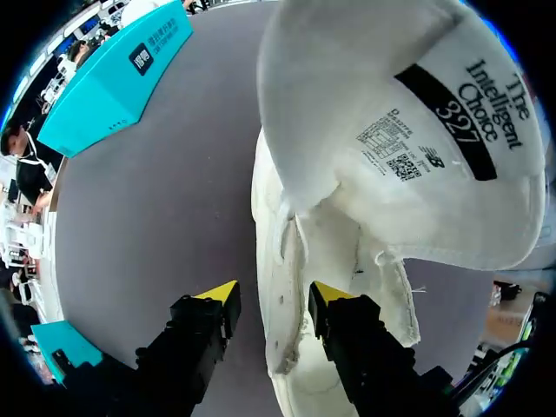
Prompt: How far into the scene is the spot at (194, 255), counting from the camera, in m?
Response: 0.168

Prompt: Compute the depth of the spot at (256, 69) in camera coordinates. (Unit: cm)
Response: 21.6

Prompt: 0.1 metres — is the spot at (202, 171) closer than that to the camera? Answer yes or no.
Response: no

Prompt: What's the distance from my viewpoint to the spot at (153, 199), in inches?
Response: 7.2

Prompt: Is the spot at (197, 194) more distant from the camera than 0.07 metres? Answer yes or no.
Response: yes

